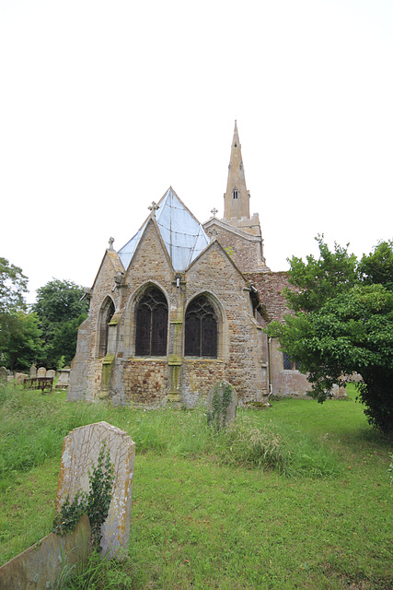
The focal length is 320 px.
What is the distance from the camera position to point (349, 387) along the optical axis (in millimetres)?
19422

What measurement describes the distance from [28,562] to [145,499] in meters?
2.50

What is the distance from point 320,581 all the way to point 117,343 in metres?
10.7

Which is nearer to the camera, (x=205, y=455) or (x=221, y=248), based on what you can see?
(x=205, y=455)

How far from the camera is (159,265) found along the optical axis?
43.7 ft

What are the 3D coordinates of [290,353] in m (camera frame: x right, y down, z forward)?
(2.35, 1.46, 7.93)

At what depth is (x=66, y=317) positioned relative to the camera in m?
38.0

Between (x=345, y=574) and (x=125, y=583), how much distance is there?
2188 mm

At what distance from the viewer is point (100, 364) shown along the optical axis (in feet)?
44.3

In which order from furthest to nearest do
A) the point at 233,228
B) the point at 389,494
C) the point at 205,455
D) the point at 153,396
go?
the point at 233,228 → the point at 153,396 → the point at 205,455 → the point at 389,494

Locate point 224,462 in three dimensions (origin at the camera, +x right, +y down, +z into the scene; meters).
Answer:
(0.54, 3.24, 6.15)

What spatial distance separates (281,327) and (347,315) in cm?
166

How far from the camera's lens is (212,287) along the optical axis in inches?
531

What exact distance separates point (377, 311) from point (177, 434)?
5433mm

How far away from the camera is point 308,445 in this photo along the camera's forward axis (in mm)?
6676

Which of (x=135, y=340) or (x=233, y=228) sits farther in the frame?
(x=233, y=228)

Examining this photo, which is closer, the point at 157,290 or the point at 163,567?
the point at 163,567

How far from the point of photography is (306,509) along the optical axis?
14.4ft

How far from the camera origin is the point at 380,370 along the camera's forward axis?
7.13m

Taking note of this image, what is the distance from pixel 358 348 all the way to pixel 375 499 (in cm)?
273

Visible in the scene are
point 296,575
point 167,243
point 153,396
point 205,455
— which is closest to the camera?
point 296,575

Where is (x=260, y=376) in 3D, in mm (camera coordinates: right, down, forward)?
(2598, 3285, 12781)

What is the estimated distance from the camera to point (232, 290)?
44.7 feet
